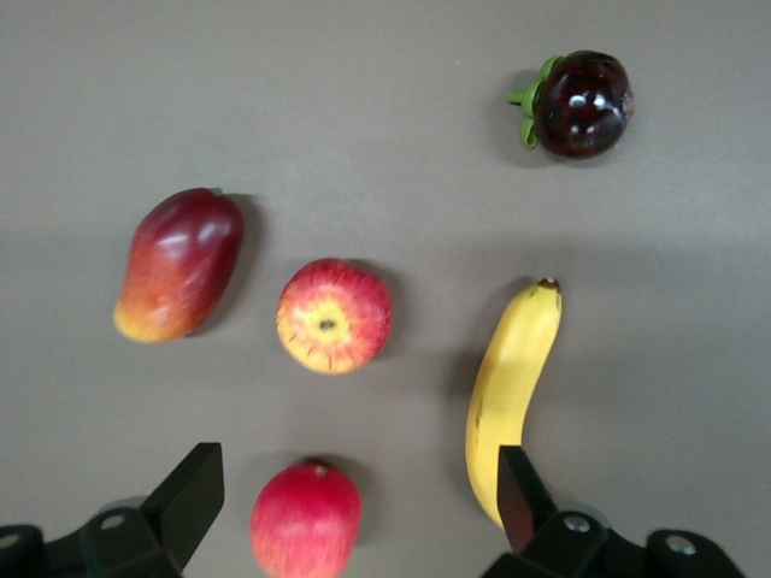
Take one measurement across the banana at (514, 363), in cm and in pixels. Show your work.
Physical span ≈ 15.3 cm
Edge pixels: (476, 498), (537, 283)
Span in pixels = √((537 - 476)² + (498 - 283)²) = 223 px
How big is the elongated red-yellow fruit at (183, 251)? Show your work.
Physical span ≈ 10.9 cm
Edge pixels: (156, 341), (203, 188)
Span in pixels = √((203 - 156)² + (341 - 188)²) = 160 px
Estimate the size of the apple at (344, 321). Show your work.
Physical span ≈ 7.1 cm
Edge pixels: (280, 296), (386, 338)
Span in pixels = √((386 - 280)² + (338 - 296)²) = 114 px
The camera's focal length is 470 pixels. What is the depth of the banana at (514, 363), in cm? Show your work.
Distance = focal length × physical span / span in pixels = 470 × 15.3 / 223 = 32.2 cm
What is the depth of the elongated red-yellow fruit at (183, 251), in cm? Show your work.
Distance = focal length × physical span / span in pixels = 470 × 10.9 / 160 = 32.0 cm
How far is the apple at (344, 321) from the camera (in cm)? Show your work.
Distance = focal length × physical span / span in pixels = 470 × 7.1 / 114 = 29.3 cm
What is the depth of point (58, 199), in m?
0.356
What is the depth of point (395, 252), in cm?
33.6
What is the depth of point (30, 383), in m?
0.380
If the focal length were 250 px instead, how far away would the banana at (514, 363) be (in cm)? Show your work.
Distance = focal length × physical span / span in pixels = 250 × 15.3 / 223 = 17.2 cm
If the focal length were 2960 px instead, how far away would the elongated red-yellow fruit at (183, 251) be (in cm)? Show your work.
Distance = focal length × physical span / span in pixels = 2960 × 10.9 / 160 = 201.7 cm
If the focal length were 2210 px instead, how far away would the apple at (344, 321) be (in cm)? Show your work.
Distance = focal length × physical span / span in pixels = 2210 × 7.1 / 114 = 137.6 cm
